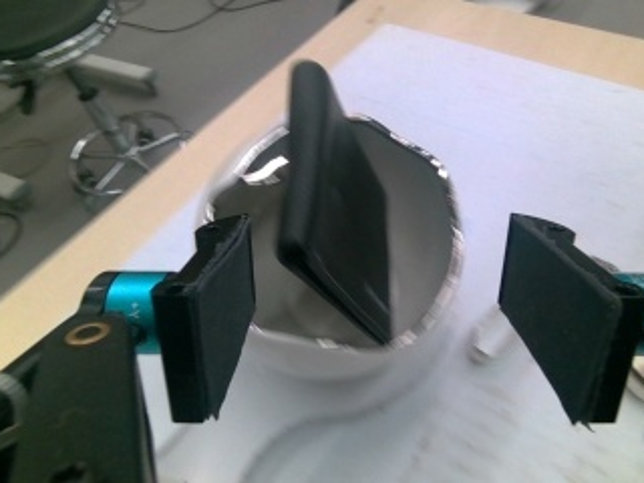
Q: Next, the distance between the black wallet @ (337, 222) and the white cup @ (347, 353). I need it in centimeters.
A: 5.5 centimeters
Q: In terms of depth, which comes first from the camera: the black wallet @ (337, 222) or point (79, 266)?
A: the black wallet @ (337, 222)
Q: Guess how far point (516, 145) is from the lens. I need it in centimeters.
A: 34.9 centimeters
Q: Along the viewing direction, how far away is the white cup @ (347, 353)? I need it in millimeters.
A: 183 millimeters
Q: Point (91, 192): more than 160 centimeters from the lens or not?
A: nope
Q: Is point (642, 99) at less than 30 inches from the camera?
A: yep
